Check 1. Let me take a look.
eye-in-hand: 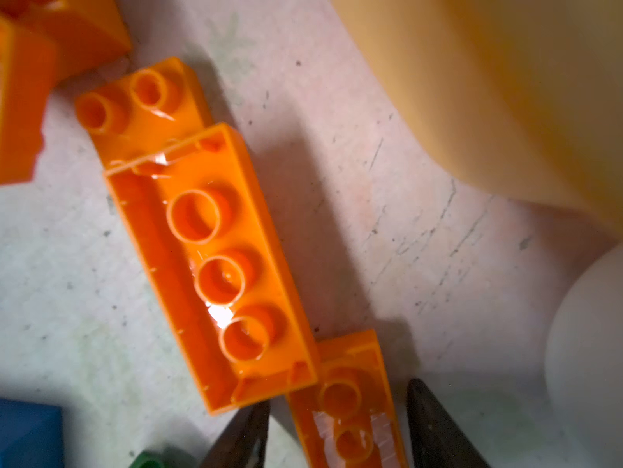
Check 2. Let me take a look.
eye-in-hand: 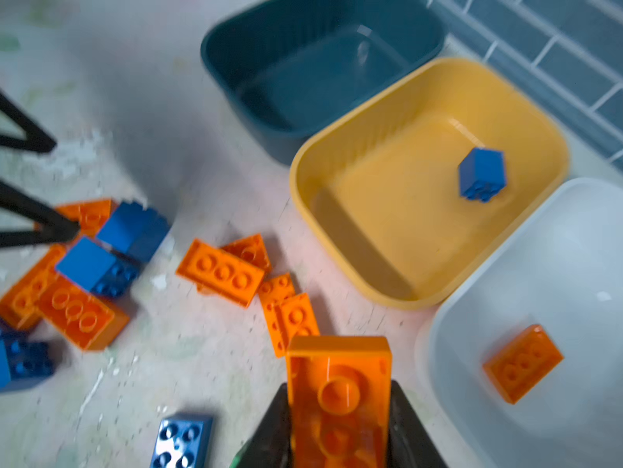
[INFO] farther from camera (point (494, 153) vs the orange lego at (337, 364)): point (494, 153)
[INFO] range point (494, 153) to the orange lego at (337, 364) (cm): 28.9
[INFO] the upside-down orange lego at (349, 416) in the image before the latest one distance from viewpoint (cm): 7.8
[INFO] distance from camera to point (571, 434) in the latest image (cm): 19.5
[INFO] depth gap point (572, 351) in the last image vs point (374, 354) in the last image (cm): 14.9
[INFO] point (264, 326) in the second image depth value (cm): 24.3
